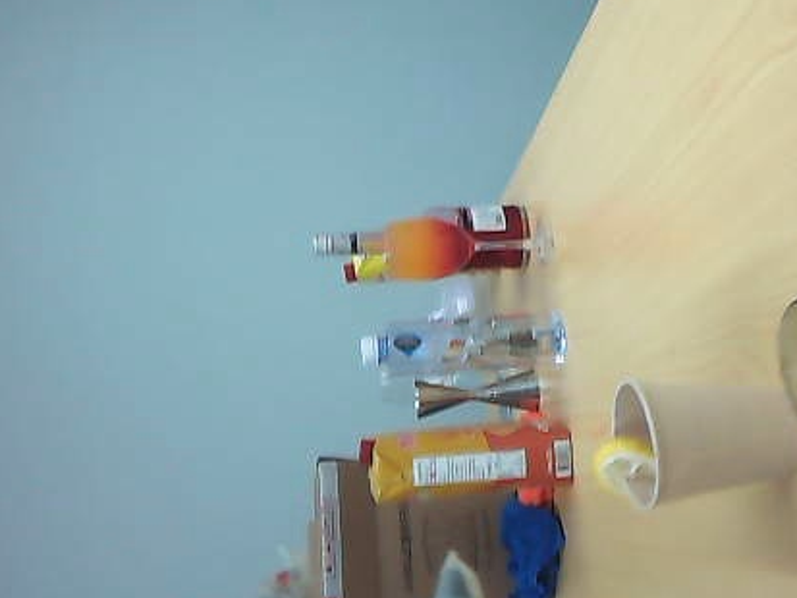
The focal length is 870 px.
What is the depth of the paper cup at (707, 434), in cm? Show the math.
Actual size ≈ 5.8 cm
Edges: (697, 387), (720, 488)
Size in pixels = sqrt((720 - 697)^2 + (488 - 387)^2) = 104 px
Depth = focal length * actual size / size in pixels = 870 * 5.8 / 104 = 48.5 cm
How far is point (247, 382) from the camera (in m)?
2.060
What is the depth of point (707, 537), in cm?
65.3
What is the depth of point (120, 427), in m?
1.965
